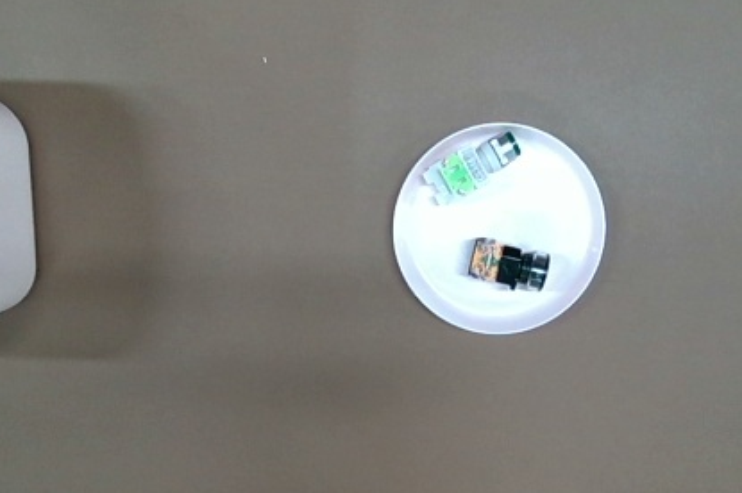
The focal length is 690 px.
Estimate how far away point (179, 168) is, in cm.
63.0
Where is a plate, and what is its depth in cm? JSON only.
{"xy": [540, 206], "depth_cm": 61.3}
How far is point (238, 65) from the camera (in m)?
0.612
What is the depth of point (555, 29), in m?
0.590
